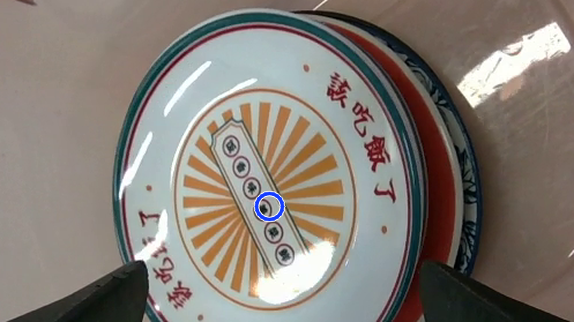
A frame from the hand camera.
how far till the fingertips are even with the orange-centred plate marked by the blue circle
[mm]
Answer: 78
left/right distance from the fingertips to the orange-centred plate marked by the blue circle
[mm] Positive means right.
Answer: -6
